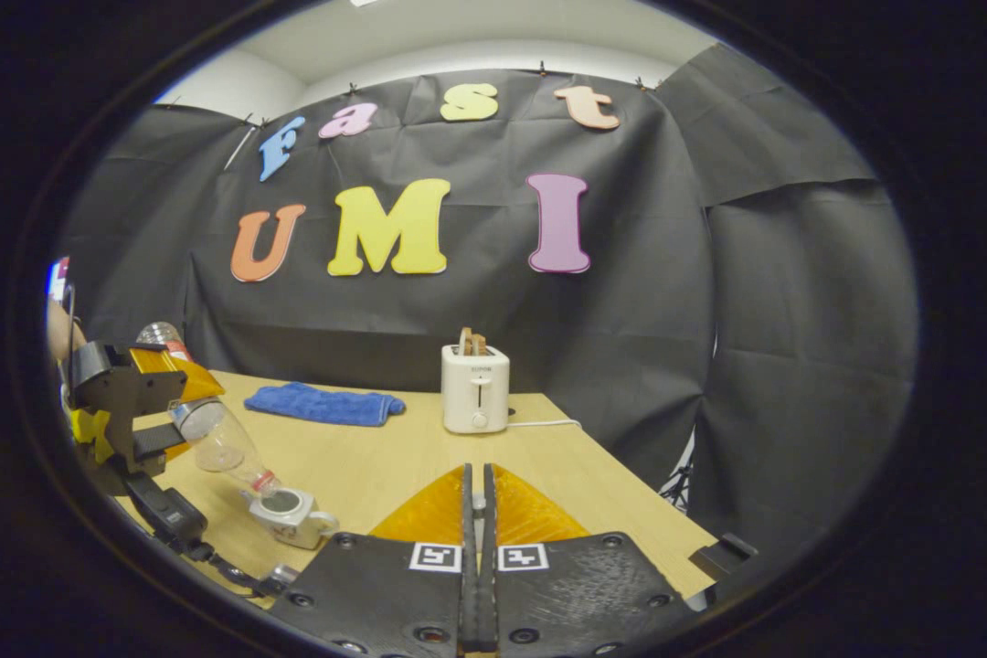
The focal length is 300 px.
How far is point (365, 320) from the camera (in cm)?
74.3
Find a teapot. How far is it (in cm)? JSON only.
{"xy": [289, 515], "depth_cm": 18.5}
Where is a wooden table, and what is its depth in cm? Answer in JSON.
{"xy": [388, 456], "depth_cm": 44.4}
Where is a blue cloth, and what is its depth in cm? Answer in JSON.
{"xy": [324, 403], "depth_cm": 60.3}
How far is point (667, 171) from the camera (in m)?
0.518
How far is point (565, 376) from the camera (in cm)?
77.3
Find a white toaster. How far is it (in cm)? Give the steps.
Pixel: (474, 388)
Endpoints: (441, 389), (507, 389)
Span in the image = 507 - 441 = 66 px
Real span ~ 12.1 cm
Depth = focal length * real span / span in the image = 300 * 12.1 / 66 = 55.0 cm
